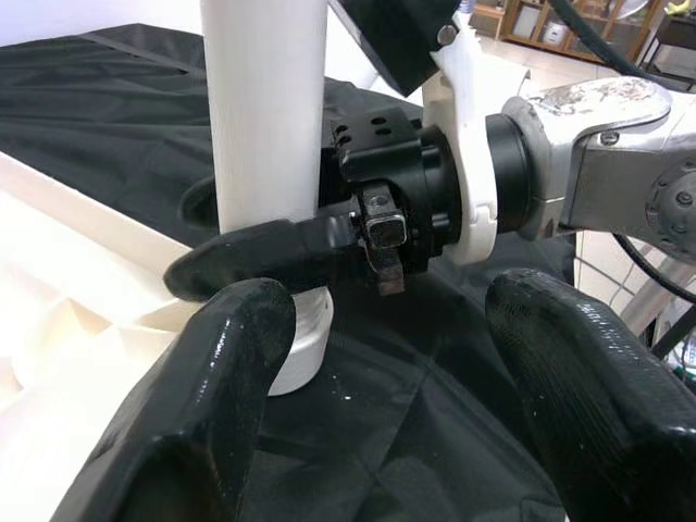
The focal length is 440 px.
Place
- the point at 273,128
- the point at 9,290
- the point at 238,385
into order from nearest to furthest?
the point at 238,385
the point at 273,128
the point at 9,290

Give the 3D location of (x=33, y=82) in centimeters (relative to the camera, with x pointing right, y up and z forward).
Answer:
(-29.2, 16.5, 40.3)

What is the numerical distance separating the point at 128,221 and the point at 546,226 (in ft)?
0.632

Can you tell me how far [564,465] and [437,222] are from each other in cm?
10.1

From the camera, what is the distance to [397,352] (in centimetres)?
22.4

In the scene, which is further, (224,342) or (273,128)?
(273,128)

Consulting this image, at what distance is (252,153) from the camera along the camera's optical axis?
0.148 metres

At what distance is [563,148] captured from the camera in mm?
154

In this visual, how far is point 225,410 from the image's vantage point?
6.2 centimetres

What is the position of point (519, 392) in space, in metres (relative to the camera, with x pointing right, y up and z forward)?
(0.032, -0.025, 0.086)

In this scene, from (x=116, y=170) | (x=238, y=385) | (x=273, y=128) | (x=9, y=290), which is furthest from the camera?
(x=116, y=170)

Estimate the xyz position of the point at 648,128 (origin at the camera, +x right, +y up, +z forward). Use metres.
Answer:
(0.103, 0.046, 0.154)

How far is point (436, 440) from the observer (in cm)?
19.0

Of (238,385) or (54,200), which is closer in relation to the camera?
(238,385)

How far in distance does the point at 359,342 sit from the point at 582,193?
0.124 meters

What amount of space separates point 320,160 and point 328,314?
72 mm

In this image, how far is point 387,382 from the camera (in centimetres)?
21.0

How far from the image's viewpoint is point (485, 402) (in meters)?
0.208

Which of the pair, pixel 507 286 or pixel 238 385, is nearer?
pixel 238 385

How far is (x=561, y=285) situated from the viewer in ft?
0.273

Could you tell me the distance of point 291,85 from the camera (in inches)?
5.41

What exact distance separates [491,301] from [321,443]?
112 mm

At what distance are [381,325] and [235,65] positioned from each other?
0.150 meters
